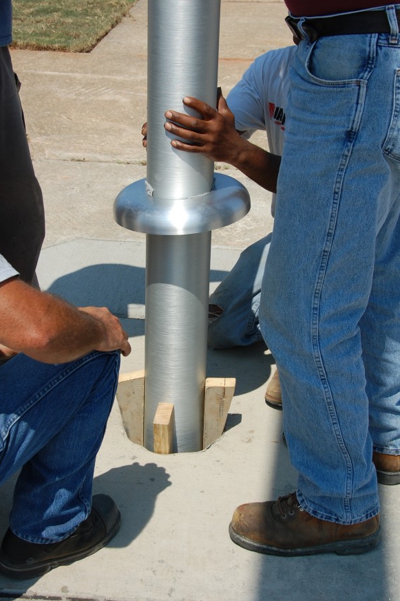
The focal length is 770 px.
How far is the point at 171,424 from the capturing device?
93.2 inches

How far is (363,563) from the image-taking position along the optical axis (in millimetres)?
2048

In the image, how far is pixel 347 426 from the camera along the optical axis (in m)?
1.92

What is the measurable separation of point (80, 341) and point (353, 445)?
29.3 inches

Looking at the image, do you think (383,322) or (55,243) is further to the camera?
(55,243)

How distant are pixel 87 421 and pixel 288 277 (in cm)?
61

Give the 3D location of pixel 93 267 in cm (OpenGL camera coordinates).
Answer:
(-50, 15, -360)

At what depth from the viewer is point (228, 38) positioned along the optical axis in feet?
25.2

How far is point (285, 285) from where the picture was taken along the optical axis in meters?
1.87

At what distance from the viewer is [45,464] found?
6.23 ft

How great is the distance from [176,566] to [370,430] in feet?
2.41

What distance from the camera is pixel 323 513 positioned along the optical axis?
205 centimetres

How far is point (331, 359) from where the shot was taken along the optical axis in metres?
1.87

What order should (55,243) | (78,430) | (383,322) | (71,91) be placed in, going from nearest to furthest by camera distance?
(78,430)
(383,322)
(55,243)
(71,91)

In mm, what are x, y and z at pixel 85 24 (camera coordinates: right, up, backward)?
(-1178, 2849, -7973)

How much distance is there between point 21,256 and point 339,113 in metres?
1.54

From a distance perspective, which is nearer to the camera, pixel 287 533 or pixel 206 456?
pixel 287 533

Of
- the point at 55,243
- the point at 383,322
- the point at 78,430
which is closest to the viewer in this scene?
the point at 78,430

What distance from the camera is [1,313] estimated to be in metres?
1.53

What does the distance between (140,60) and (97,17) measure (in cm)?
176

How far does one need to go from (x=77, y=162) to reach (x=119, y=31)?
3586mm

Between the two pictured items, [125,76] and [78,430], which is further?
[125,76]

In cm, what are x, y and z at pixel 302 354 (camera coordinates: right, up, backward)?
(25, -13, -188)
